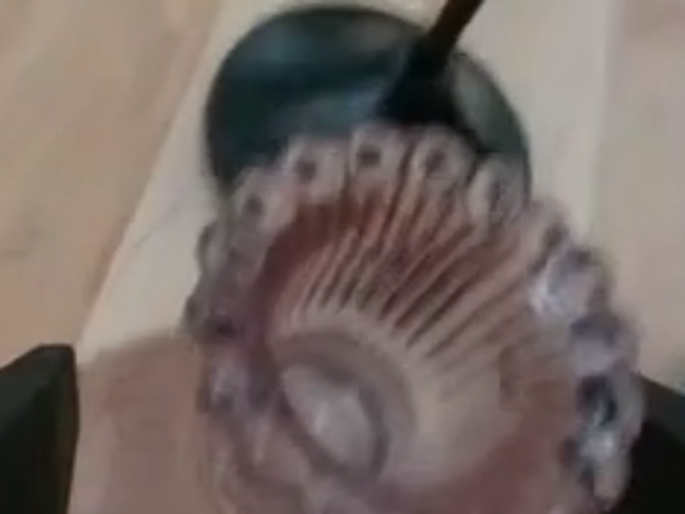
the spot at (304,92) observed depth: 182 millimeters
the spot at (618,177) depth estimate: 215 millimeters
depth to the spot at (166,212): 170 millimeters
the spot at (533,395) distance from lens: 79 millimeters
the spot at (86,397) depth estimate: 148 millimeters
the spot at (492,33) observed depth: 221 millimeters
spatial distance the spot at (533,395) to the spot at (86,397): 89 millimeters
